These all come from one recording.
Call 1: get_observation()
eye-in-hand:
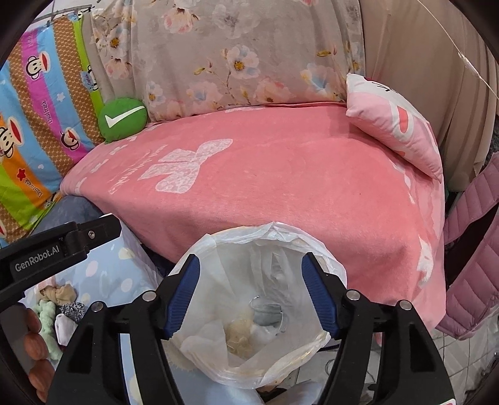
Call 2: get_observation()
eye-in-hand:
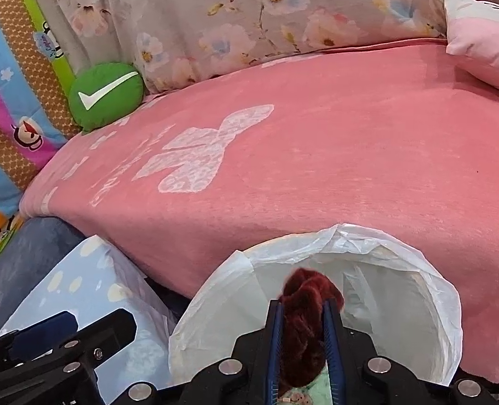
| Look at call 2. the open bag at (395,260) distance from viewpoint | 24.6 centimeters |
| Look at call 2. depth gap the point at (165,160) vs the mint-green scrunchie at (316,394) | 23.3 centimeters |
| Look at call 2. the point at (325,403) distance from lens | 31.0 centimeters |
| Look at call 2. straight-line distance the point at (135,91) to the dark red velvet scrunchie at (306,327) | 129.7 centimeters |
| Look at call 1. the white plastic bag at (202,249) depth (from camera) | 31.2 centimeters |
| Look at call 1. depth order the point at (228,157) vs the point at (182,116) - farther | The point at (182,116) |
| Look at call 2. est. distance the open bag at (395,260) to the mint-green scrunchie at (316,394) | 22.0 centimeters |
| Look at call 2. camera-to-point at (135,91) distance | 116.8 centimeters |
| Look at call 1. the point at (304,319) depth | 32.9 centimeters |
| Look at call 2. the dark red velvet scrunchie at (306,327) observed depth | 11.8 centimeters |
